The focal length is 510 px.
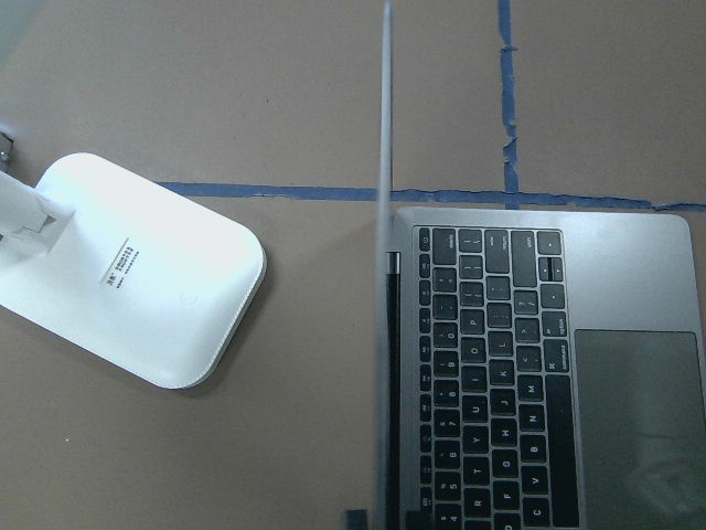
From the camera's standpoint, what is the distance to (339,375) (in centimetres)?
34.7

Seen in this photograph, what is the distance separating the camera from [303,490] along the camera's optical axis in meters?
0.33

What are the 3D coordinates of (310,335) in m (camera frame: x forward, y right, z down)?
(0.354, -0.030, 0.046)

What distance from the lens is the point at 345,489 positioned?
13.03 inches

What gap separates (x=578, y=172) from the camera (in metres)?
0.38

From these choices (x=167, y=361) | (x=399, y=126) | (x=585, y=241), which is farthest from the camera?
(x=399, y=126)

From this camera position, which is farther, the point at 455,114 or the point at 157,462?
the point at 455,114

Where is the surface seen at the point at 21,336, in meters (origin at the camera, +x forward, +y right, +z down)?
(0.352, -0.228, 0.047)

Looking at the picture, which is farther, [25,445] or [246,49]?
[246,49]

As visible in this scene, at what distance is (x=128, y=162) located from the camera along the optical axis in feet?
1.26

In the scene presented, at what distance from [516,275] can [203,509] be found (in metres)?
0.26

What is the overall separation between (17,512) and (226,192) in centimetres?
25.1

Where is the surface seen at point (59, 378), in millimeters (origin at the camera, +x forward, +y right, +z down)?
(346, -199, 74)

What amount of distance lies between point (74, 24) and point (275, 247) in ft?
0.82

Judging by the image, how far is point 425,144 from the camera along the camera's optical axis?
386 mm

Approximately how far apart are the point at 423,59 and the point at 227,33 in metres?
0.16

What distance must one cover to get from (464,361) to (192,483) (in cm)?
19.5

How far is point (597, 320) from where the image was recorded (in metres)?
0.35

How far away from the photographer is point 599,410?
13.30 inches

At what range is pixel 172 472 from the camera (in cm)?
33.3

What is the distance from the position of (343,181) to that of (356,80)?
0.279ft

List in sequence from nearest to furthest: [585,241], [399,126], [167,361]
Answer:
[167,361] → [585,241] → [399,126]

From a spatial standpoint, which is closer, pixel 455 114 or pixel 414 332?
pixel 414 332
